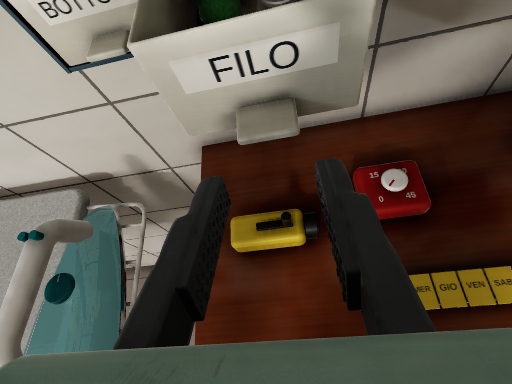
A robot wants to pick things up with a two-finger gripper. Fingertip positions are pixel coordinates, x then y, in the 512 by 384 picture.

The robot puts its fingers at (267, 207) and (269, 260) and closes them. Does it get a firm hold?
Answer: Yes

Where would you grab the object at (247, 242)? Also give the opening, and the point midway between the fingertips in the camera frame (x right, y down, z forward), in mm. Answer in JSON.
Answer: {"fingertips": [[265, 208], [273, 257]], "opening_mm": 79, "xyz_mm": [20, 60, 415]}

